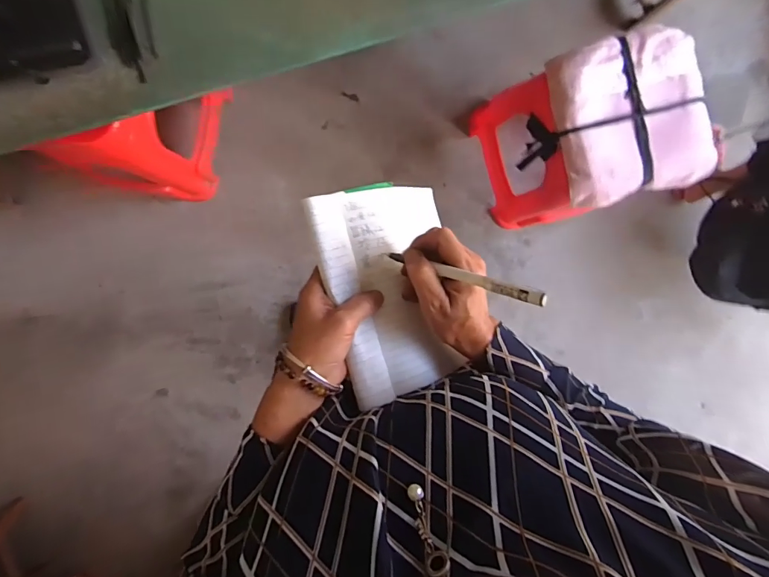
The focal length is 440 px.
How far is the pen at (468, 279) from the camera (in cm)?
35.6
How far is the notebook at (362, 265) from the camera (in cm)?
43.1
